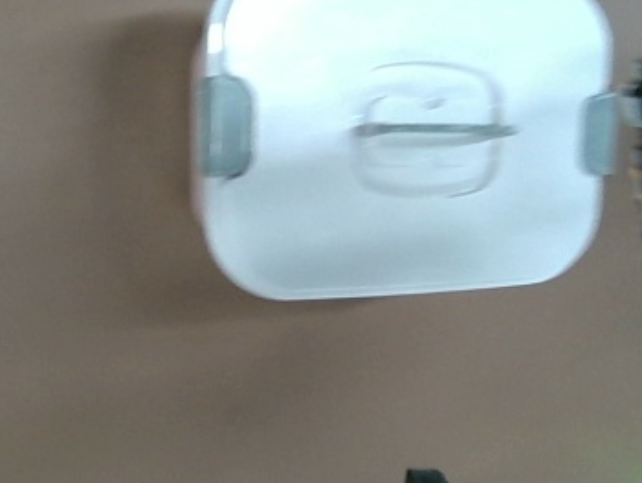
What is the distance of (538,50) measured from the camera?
55.6 centimetres

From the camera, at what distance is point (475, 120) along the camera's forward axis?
0.54 meters

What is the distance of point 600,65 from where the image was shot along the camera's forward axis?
1.907 feet

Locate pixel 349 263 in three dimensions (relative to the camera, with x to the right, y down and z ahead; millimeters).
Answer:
(19, 16, 512)

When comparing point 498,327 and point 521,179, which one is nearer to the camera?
point 521,179

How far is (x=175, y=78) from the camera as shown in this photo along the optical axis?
1.946 feet

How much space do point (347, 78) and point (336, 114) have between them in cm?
2.6

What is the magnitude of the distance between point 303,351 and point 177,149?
225 mm

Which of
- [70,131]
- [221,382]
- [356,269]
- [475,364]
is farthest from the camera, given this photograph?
[475,364]

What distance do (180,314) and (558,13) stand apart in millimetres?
390

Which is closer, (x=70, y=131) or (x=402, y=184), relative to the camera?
(x=402, y=184)

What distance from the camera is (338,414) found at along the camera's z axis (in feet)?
2.31

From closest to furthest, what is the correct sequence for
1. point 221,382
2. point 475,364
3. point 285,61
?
point 285,61
point 221,382
point 475,364

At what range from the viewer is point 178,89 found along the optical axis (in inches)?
23.43

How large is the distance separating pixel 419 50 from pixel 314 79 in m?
0.08

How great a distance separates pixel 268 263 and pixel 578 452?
0.53 metres

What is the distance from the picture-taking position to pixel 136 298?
60.5 cm

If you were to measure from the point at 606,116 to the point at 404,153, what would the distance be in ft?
0.60

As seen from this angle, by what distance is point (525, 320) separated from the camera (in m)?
0.78

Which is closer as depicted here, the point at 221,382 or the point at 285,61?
the point at 285,61

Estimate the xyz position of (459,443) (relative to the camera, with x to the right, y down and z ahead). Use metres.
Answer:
(0.144, 0.212, 0.769)

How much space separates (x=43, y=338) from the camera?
576 mm

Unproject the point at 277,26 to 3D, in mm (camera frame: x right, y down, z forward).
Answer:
(-29, -141, 467)
